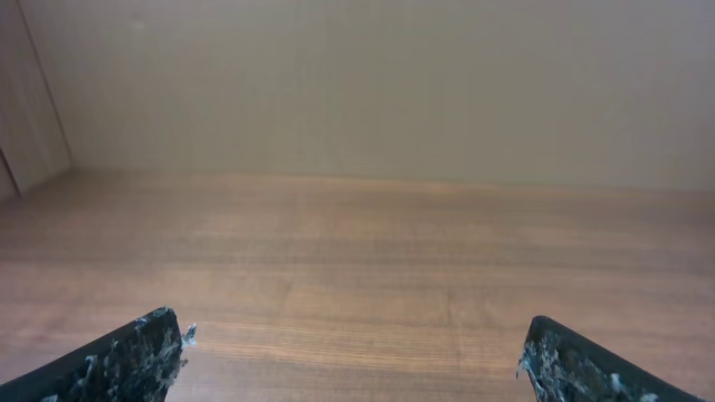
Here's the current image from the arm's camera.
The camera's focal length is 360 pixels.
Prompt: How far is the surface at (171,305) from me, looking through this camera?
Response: approximately 0.353 m

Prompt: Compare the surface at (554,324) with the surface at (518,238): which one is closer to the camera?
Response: the surface at (554,324)

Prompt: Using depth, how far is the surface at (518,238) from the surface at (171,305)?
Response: approximately 0.414 m

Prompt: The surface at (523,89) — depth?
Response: approximately 0.550 m

